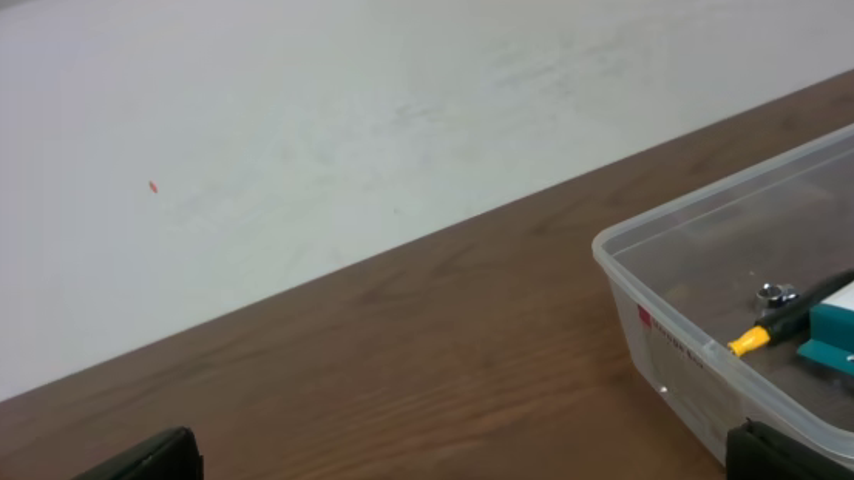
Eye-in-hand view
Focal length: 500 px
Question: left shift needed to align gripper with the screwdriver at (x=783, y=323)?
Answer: no

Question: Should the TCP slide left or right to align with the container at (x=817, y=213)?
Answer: right

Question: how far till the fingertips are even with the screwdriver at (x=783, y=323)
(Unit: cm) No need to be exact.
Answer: about 19 cm

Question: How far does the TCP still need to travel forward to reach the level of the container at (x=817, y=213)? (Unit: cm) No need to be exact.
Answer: about 26 cm

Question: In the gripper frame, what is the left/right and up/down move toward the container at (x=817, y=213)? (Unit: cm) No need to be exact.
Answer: right: 23 cm; down: 4 cm

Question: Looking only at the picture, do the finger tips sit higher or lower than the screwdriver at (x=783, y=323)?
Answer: lower

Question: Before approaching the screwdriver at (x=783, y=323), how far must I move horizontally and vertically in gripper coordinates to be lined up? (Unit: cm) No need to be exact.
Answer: right: 19 cm; down: 9 cm

